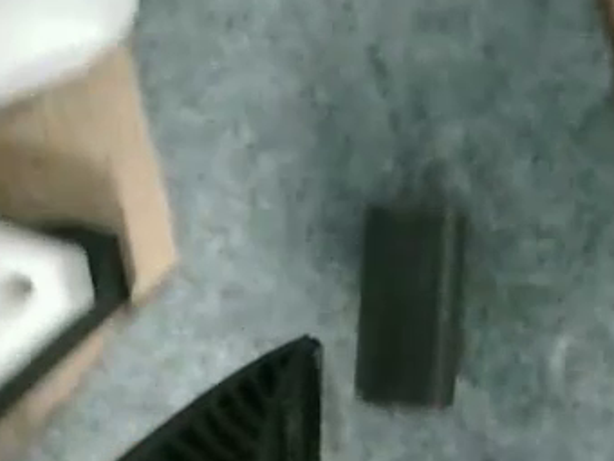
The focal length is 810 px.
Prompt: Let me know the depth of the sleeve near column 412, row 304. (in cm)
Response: Around 13.5 centimeters.

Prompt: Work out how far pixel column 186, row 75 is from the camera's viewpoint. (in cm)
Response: Roughly 14.7 centimeters from the viewpoint.

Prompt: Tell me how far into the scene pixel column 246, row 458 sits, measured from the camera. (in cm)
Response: Approximately 10.2 centimeters.

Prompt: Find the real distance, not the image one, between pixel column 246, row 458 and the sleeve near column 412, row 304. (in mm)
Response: 44 millimeters

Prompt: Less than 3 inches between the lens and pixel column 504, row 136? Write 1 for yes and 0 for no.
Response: 0

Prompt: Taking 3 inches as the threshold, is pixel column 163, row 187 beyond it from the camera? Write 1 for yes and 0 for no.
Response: 1

